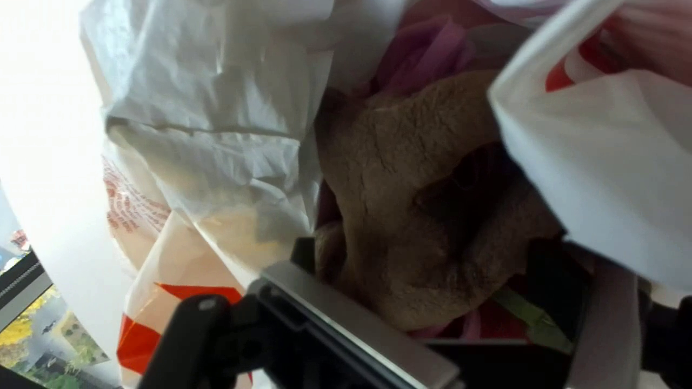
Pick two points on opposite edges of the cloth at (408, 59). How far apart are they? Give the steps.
Real size ≈ 4.3 cm
Opposite edges: (375, 74), (466, 35)
Apparent size = √((466 − 375)² + (74 − 35)²) = 99 px
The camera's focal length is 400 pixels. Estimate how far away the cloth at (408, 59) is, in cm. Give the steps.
Depth = focal length × real size ÷ apparent size = 400 × 4.3 ÷ 99 = 17.4 cm
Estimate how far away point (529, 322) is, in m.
0.187
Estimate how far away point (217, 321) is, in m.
0.099
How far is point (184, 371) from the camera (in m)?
0.079
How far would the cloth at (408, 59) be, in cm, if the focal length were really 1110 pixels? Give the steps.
Depth = focal length × real size ÷ apparent size = 1110 × 4.3 ÷ 99 = 48.2 cm
